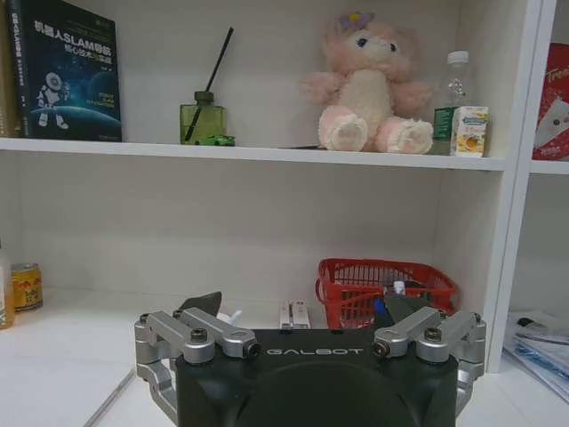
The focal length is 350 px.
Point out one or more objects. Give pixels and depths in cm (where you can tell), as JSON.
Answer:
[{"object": "green diffuser bottle", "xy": [202, 121], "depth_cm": 72.3}, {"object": "tiny green toy car", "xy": [215, 140]}]

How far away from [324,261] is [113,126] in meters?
0.532

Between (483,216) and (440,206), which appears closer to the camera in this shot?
(483,216)

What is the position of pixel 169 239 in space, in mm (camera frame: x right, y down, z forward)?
(-270, 49, 808)

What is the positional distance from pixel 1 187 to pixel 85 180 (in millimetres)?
169

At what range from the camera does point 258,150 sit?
1.736ft

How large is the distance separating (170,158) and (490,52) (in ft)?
2.049

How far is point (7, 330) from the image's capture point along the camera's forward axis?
635 millimetres

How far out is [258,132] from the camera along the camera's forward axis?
75.9 cm

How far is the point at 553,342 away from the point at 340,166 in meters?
0.487

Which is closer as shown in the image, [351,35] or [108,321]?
[351,35]

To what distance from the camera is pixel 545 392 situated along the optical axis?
522 mm

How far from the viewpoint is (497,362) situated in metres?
0.562

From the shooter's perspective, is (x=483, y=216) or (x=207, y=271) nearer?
(x=483, y=216)

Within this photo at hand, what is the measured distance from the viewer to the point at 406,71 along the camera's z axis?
25.70 inches

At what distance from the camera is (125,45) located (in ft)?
2.423

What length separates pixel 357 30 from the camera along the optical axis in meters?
0.641

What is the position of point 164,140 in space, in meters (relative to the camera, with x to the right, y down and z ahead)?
(-0.270, -0.172, 0.771)
